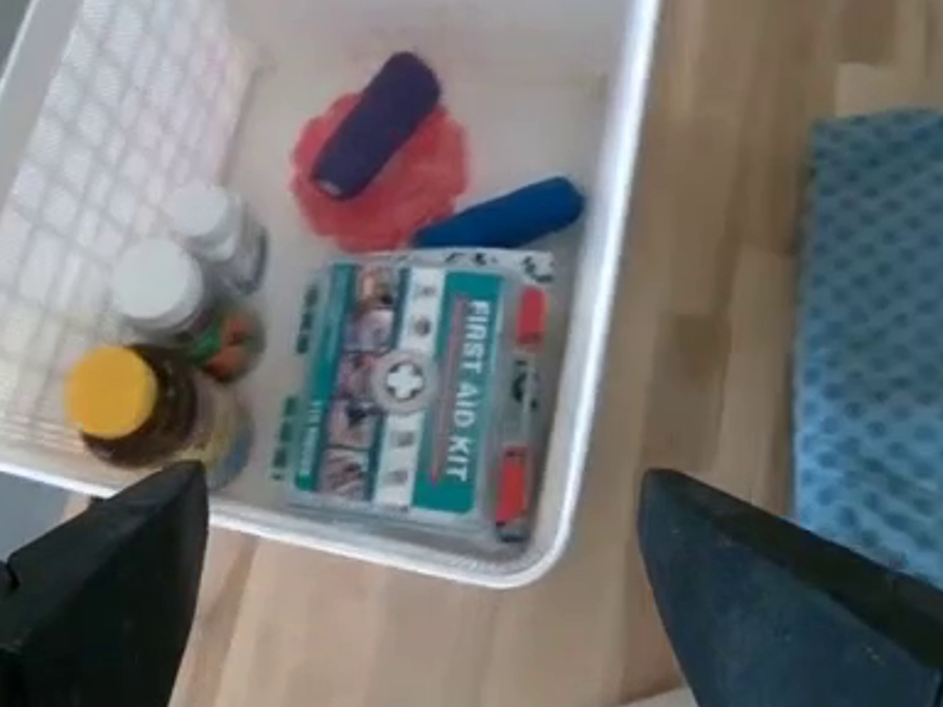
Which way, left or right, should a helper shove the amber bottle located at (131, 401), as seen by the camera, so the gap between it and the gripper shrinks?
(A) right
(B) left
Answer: A
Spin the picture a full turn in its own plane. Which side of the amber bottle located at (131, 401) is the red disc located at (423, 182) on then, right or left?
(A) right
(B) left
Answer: A
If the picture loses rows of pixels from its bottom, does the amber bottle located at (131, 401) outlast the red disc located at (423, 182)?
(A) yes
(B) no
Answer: B
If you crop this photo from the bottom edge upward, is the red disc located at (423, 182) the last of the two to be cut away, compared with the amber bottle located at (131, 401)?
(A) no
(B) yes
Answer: B
